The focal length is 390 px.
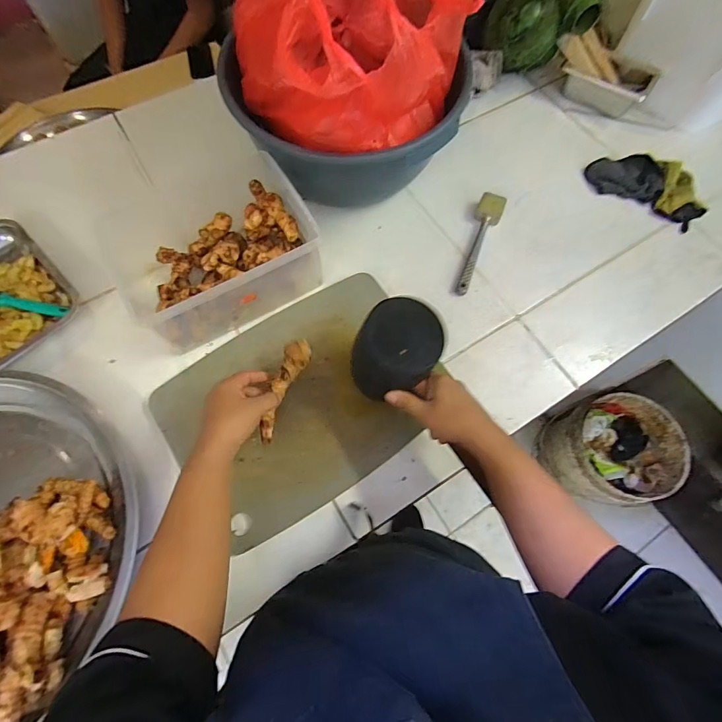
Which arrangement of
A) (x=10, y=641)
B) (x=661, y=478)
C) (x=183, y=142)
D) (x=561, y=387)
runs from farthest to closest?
(x=661, y=478) → (x=183, y=142) → (x=561, y=387) → (x=10, y=641)

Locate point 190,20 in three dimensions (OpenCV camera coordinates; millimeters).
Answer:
(-551, -1101, 1247)

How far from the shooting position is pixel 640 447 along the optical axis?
1188 mm

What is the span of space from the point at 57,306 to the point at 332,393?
0.48 metres

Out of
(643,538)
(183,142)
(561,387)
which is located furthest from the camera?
(643,538)

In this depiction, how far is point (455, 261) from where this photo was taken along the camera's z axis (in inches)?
26.39

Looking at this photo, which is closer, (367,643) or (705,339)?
(367,643)

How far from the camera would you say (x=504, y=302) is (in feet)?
2.14

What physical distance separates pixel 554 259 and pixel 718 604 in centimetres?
161.9

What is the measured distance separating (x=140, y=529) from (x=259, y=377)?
23.9cm

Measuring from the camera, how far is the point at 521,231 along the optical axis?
0.70 meters

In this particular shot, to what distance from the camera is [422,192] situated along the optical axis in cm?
72.9

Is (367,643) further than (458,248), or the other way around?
(458,248)

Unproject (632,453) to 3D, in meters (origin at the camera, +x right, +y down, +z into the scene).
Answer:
(0.840, 0.287, 1.194)

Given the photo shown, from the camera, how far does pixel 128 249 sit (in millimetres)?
623

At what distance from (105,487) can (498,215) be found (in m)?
0.76

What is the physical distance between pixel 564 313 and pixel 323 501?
0.50 metres

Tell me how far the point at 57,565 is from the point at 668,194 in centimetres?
114.4

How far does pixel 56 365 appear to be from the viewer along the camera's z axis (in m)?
0.59

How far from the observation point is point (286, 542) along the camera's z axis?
51.3cm

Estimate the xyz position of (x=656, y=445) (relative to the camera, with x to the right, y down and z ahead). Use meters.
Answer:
(0.910, 0.261, 1.187)

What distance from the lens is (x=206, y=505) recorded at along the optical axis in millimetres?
404

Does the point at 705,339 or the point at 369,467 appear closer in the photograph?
the point at 369,467
